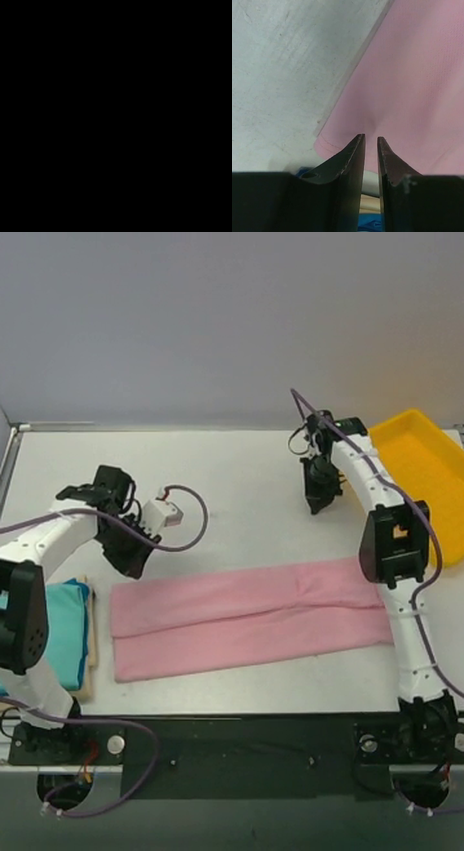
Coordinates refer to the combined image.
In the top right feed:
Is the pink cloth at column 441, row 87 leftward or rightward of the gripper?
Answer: right
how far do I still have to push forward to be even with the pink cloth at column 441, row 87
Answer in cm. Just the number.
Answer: 4.0
